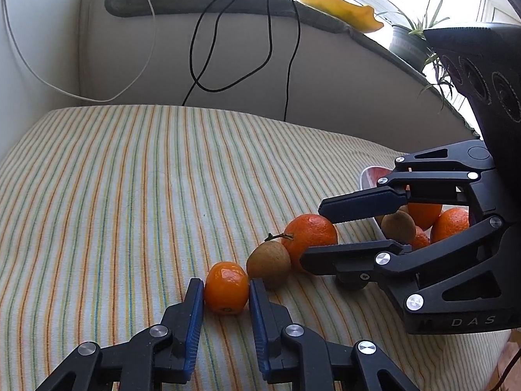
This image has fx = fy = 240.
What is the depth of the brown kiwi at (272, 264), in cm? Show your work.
Actual span ≈ 2.4 cm
Endpoints: (252, 253), (289, 273)
Span in pixels = √((289 - 252)² + (273 - 253)²) = 42 px
Distance from the camera = focal length · actual span / span in pixels = 240 · 2.4 / 42 = 13.7 cm
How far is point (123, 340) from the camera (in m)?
0.10
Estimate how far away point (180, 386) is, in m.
0.09
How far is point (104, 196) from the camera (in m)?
0.15
